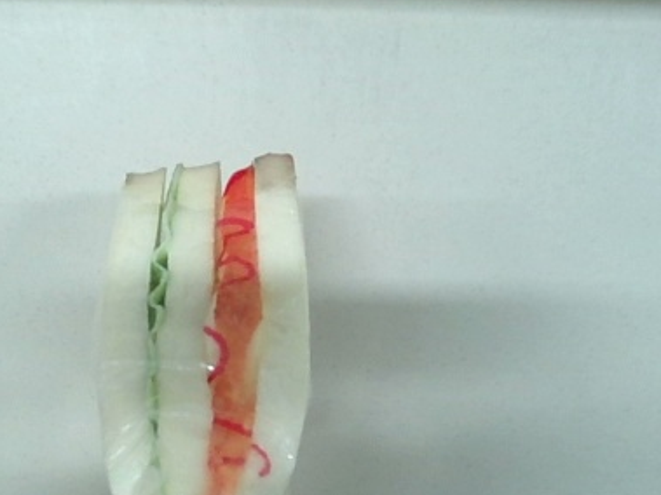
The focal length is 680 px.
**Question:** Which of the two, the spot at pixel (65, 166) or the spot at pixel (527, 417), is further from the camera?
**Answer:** spot at pixel (527, 417)

